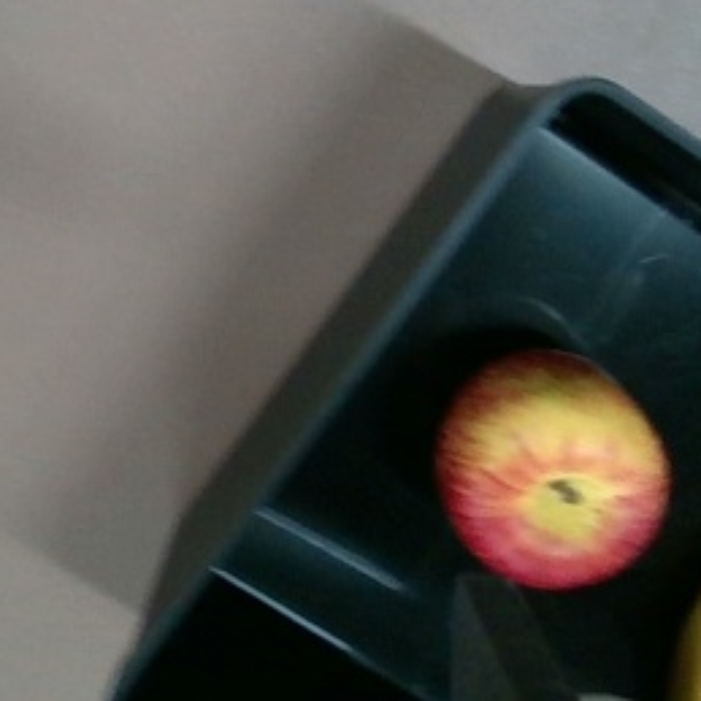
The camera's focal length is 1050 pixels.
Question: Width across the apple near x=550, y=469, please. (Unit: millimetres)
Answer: about 76 millimetres

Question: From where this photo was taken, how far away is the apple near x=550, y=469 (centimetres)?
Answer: about 32.6 centimetres

